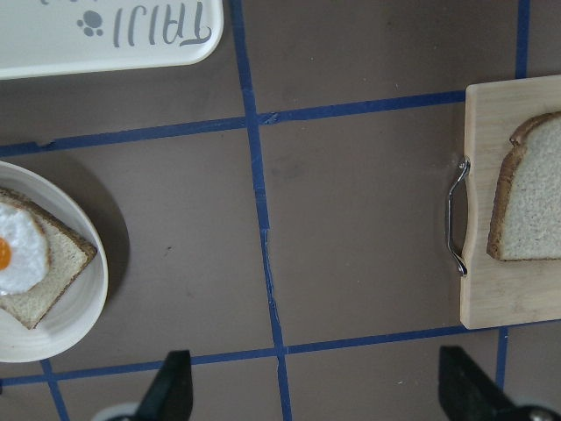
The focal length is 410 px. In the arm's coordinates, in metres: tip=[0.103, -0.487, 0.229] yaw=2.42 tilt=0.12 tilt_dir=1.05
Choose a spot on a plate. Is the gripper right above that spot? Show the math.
Plate: at (73, 316)
Going straight down, the gripper lands at: (288, 215)
Gap right in the image ≈ -0.214 m
Gap up in the image ≈ -0.095 m
Image right, in the arm's axes = (cos(yaw), sin(yaw)) = (cos(2.42), sin(2.42)) = (-0.751, 0.661)
Image up, in the arm's axes = (-sin(yaw), cos(yaw)) = (-0.661, -0.751)
Move = gap right × image right + gap up × image up = -0.214 × (-0.751, 0.661) + (-0.095) × (-0.661, -0.751) = (0.224, -0.070) m
New position = tip + move = (0.103, -0.487) + (0.224, -0.070) = (0.327, -0.557) m
Length of the move = √(0.224² + (-0.070)²) = 0.235 m
Lined up (within 0.02 m)? 0.235 ≥ 0.02, so no
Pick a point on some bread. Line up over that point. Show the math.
Bread: at (524, 232)
Going straight down, the gripper lands at: (288, 215)
Gap right in the image ≈ 0.213 m
Gap up in the image ≈ -0.016 m
Image right, in the arm's axes = (cos(yaw), sin(yaw)) = (cos(2.42), sin(2.42)) = (-0.751, 0.661)
Image up, in the arm's axes = (-sin(yaw), cos(yaw)) = (-0.661, -0.751)
Move = gap right × image right + gap up × image up = 0.213 × (-0.751, 0.661) + (-0.016) × (-0.661, -0.751) = (-0.149, 0.153) m
New position = tip + move = (0.103, -0.487) + (-0.149, 0.153) = (-0.046, -0.334) m
Length of the move = √((-0.149)² + 0.153²) = 0.214 m
Lined up to begin with (within 0.02 m)? 0.214 ≥ 0.02, so no
